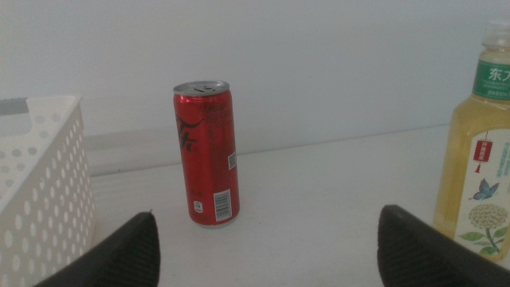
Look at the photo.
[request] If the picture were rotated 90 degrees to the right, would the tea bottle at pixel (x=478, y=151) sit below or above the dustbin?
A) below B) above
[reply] A
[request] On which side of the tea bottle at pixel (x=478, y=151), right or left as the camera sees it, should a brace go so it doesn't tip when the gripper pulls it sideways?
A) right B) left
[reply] B
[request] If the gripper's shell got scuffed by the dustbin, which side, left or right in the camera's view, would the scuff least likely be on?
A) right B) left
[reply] A
